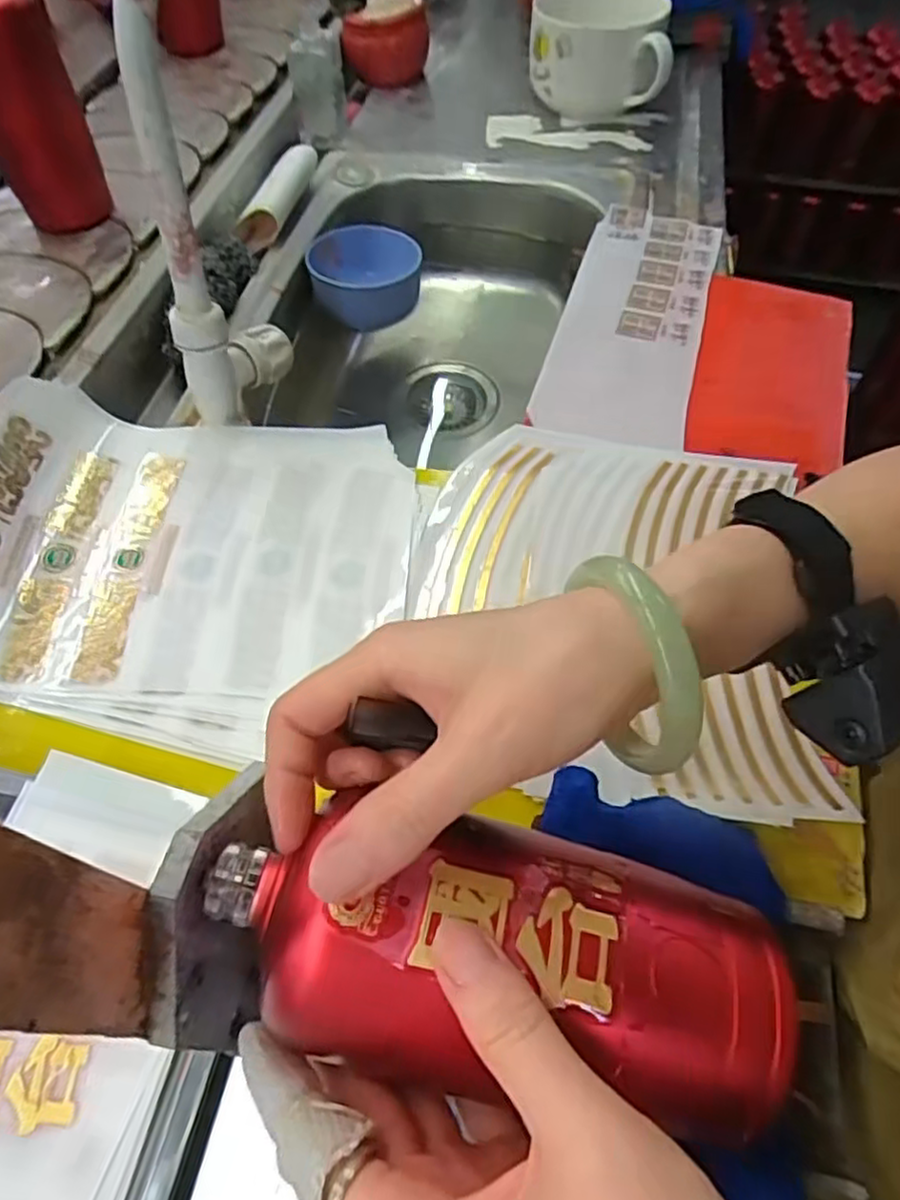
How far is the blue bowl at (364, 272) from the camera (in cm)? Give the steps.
Edges: (305, 265), (422, 265)
Real span ≈ 11.5 cm
Apparent span = 422 - 305 = 117 px
Focal length ≈ 680 px
Depth = focal length × real span / apparent span = 680 × 11.5 / 117 = 66.8 cm
